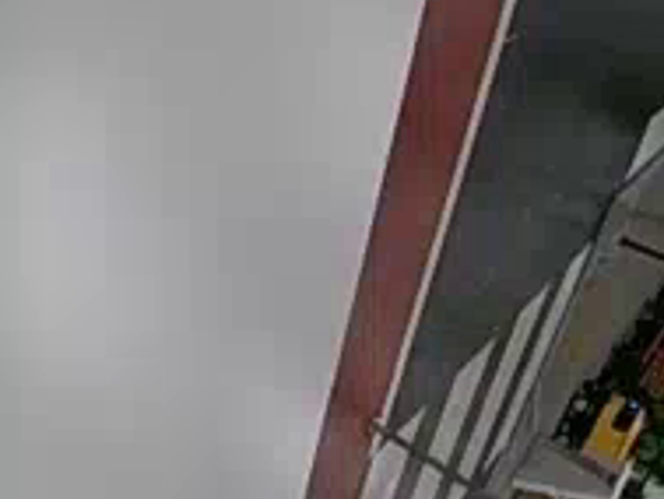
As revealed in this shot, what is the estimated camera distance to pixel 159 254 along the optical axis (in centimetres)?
33.9

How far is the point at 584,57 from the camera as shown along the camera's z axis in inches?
155.51

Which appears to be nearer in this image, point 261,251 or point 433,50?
point 261,251

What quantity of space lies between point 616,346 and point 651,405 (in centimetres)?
74.6

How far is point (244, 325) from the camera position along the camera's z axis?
435 millimetres

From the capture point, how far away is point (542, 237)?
15.937ft

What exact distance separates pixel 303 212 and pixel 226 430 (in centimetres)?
14.8

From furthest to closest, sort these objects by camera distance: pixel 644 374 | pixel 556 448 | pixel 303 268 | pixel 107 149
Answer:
1. pixel 644 374
2. pixel 556 448
3. pixel 303 268
4. pixel 107 149

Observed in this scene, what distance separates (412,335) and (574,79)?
1499 millimetres

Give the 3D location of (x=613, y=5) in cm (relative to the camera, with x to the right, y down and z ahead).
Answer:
(131.4, -117.6, 397.2)

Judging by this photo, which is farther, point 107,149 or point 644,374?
point 644,374

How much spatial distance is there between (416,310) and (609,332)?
5.729 meters

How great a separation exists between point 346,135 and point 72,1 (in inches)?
8.79

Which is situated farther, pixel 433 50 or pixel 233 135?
pixel 433 50

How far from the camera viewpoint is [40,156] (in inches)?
9.99

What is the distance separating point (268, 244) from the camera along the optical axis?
16.51 inches

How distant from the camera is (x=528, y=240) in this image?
15.195 feet

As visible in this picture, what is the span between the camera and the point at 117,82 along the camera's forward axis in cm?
27.2

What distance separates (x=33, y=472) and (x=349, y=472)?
3.486 meters

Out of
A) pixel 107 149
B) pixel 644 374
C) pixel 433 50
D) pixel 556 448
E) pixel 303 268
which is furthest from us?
pixel 644 374

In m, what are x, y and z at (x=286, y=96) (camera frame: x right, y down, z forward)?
(-0.023, -0.074, 0.373)

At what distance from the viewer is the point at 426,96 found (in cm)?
259.9

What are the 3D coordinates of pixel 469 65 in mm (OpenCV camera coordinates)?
(457, -641, 2780)
